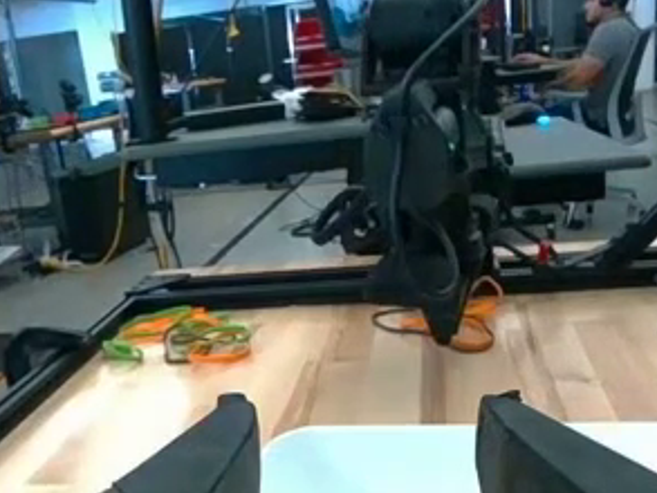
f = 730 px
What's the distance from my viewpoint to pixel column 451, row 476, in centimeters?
33.5
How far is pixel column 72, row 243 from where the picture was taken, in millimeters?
4388
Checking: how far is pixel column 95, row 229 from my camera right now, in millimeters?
4406
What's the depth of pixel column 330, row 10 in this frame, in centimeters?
125.9
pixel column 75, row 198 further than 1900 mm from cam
yep
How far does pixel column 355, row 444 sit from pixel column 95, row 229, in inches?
170.0
